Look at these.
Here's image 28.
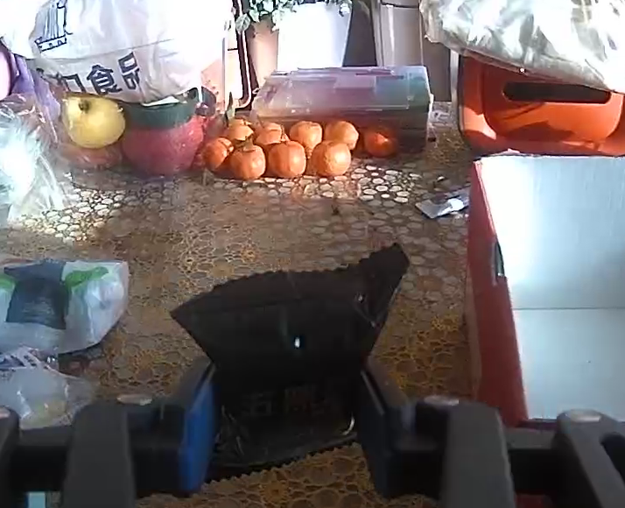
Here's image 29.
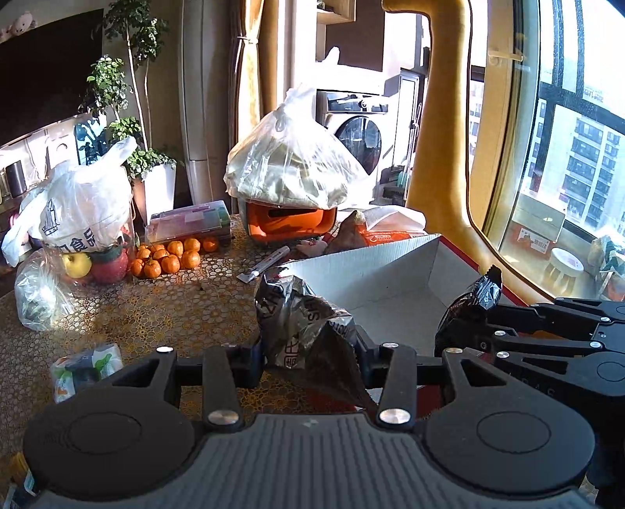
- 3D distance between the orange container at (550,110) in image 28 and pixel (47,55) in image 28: 45.7 cm.
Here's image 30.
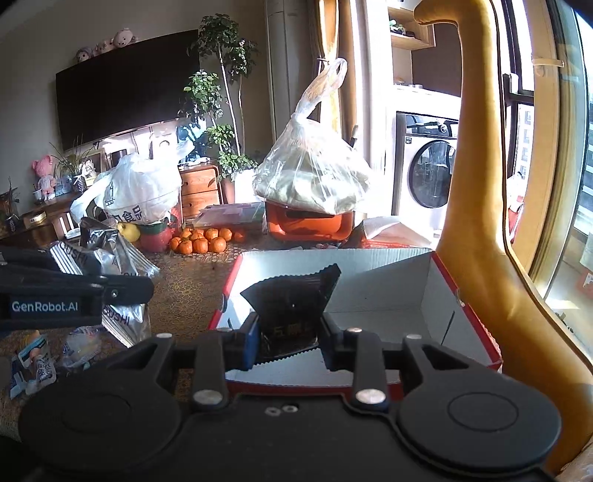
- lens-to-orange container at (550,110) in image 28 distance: 55.5 cm.
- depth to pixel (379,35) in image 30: 115.2 cm.
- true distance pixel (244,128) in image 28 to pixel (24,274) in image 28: 30.1 cm.
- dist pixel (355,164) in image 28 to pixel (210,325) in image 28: 52.1 cm.
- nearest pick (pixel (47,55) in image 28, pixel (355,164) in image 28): Pixel (47,55) in image 28.
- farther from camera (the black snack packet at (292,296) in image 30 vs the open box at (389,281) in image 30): The open box.
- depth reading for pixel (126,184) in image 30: 51.8 cm.
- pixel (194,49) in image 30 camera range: 139.7 cm.
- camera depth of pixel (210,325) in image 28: 12.3 cm.
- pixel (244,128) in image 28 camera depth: 65.0 cm.
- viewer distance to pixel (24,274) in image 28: 41.7 cm.
